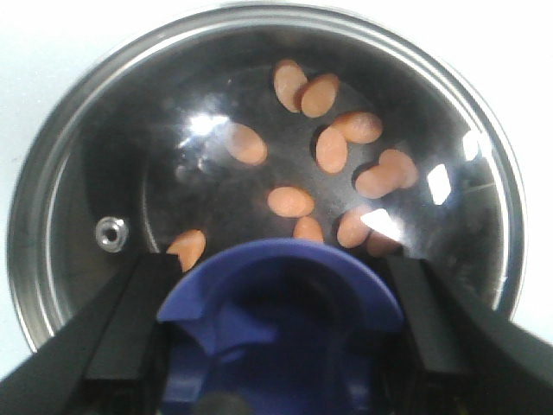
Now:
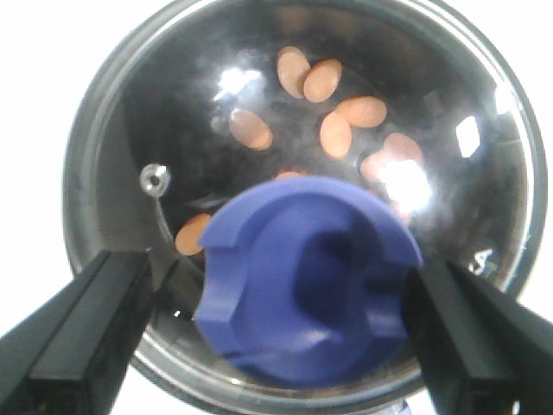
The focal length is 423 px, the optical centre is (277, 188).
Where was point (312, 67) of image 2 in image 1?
[310, 82]
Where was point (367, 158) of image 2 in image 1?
[362, 174]
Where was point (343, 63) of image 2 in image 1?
[340, 79]
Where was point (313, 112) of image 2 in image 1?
[309, 127]
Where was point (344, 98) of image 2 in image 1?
[341, 112]
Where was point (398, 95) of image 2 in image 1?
[395, 112]
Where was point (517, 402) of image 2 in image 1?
on the gripper
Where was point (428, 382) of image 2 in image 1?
on the gripper
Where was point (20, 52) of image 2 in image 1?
out of view
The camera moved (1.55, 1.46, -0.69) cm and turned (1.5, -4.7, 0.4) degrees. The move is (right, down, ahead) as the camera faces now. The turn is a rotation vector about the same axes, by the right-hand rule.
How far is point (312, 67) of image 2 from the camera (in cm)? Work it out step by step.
Match in image 1: (310, 82)
Lens distortion: small
Without the rotation = (310, 82) rotated by (-1.5, 4.7, -0.4) degrees = (344, 92)
Shift in x = 344 - 312 = 32 px
Pixels from centre = 344 - 277 = 67 px
Depth = (focal length * move right - pixels from centre * move ahead) / shift = (423 * 1.55 - 67 * (-0.69)) / 32 = (655.65 - (-46.23)) / 32 = 701.88 / 32 = 21.9 cm
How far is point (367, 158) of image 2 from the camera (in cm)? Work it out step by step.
Match in image 1: (362, 174)
Lens distortion: small
Without the rotation = (362, 174) rotated by (-1.5, 4.7, -0.4) degrees = (399, 184)
Shift in x = 399 - 367 = 32 px
Pixels from centre = 399 - 277 = 122 px
Depth = (focal length * move right - pixels from centre * move ahead) / shift = (423 * 1.55 - 122 * (-0.69)) / 32 = (655.65 - (-84.18)) / 32 = 739.83 / 32 = 23.1 cm
